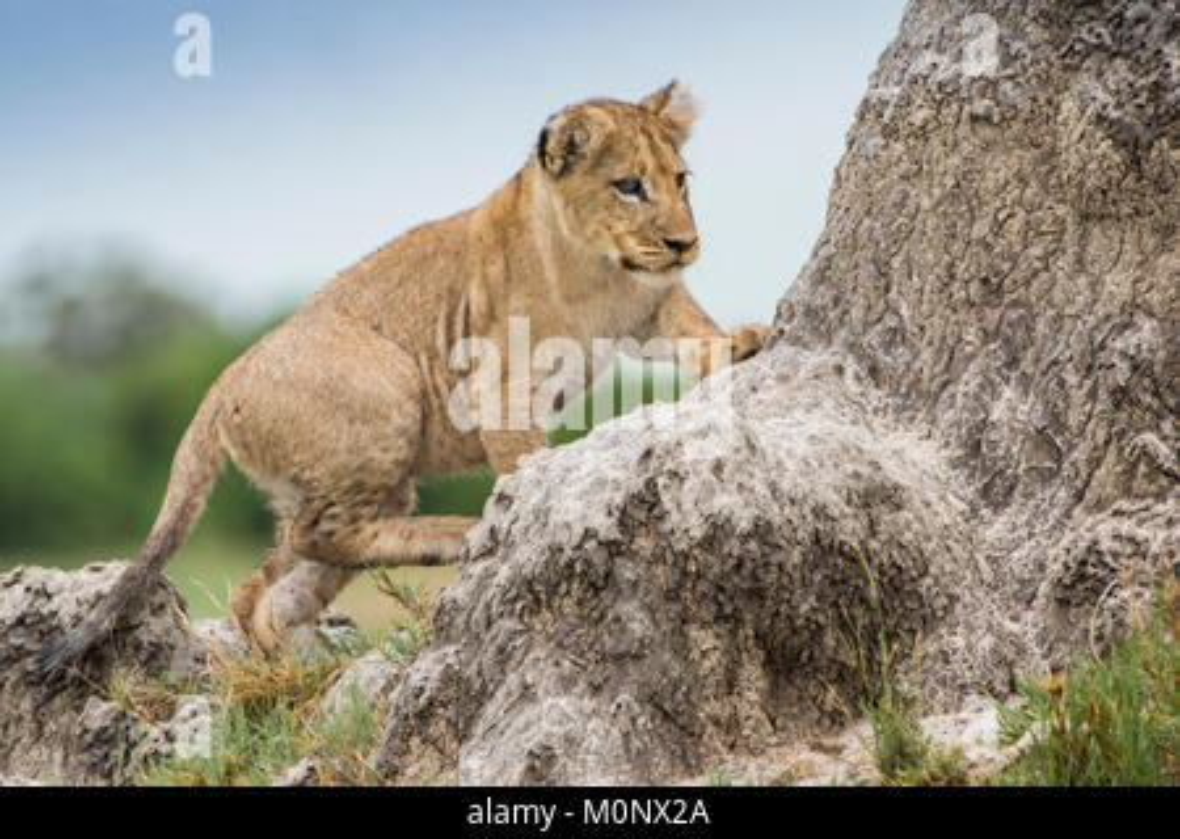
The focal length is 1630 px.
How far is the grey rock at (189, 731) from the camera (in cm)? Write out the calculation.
Endpoints: (192, 695), (192, 759)
True size ≈ 24.5 cm
Size in pixels = 759 - 695 = 64 px
Distance = focal length × true size / size in pixels = 1630 × 24.5 / 64 = 624.0 cm
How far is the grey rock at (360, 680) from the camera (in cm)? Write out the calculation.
Endpoints: (329, 717), (388, 657)
True size ≈ 31.4 cm
Size in pixels = √((388 - 329)² + (717 - 657)²) = 84 px
Distance = focal length × true size / size in pixels = 1630 × 31.4 / 84 = 609.3 cm
